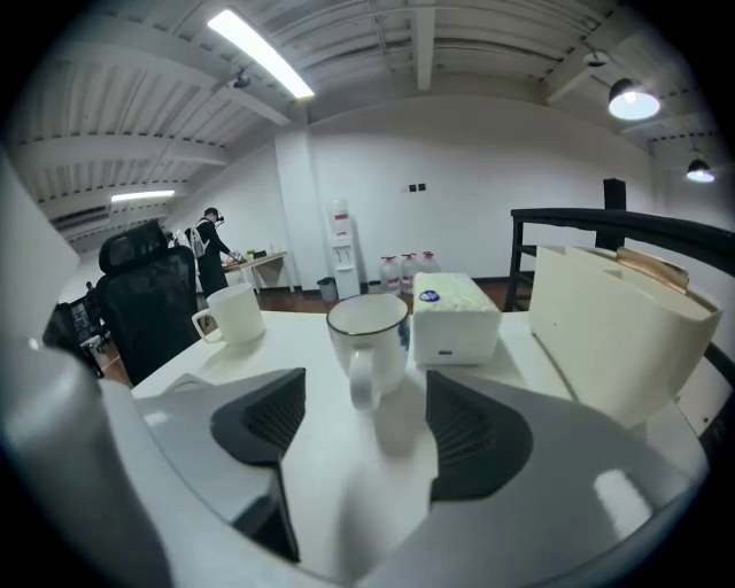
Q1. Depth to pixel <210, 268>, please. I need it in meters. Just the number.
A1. 1.57

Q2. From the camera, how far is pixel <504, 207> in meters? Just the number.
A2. 1.77

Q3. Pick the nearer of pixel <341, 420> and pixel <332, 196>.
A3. pixel <341, 420>

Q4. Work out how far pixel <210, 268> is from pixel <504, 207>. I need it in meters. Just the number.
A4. 3.64

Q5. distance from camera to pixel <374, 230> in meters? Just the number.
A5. 2.32

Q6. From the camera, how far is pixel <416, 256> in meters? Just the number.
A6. 2.22

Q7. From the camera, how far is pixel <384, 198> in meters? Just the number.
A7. 2.14

